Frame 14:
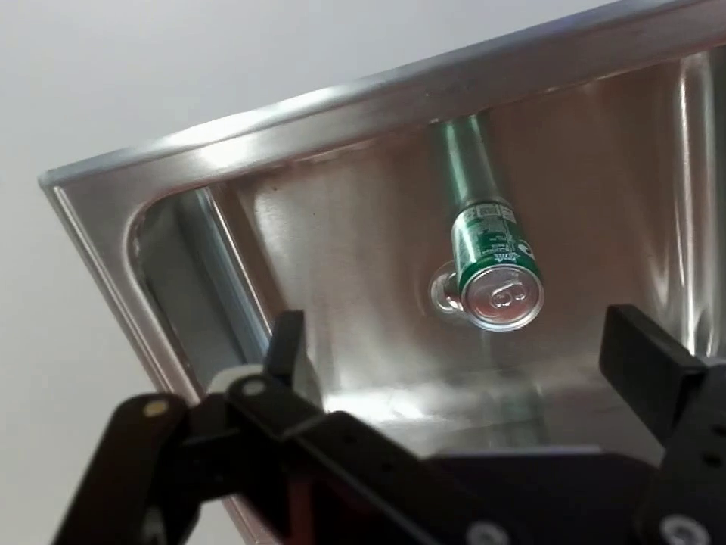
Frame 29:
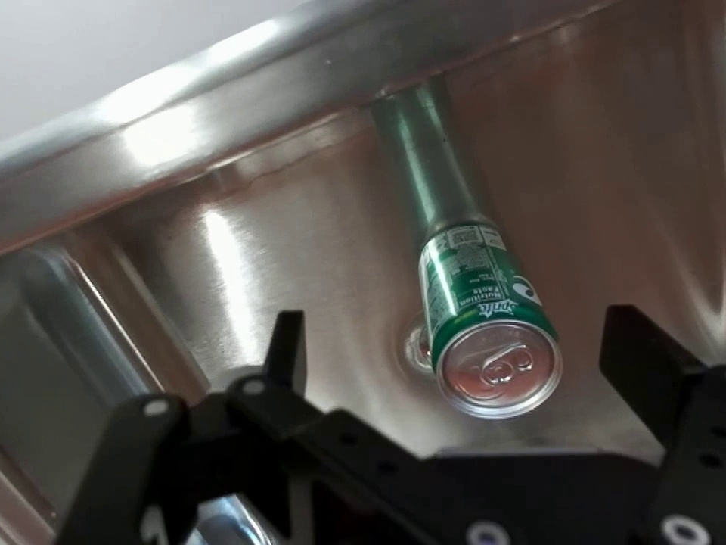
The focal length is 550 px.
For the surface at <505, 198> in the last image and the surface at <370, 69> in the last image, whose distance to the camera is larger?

The surface at <505, 198> in the last image.

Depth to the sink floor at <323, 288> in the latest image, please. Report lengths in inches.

12.9 in.

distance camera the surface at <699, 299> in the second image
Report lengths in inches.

12.7 in.

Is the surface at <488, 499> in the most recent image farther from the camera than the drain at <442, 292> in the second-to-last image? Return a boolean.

False

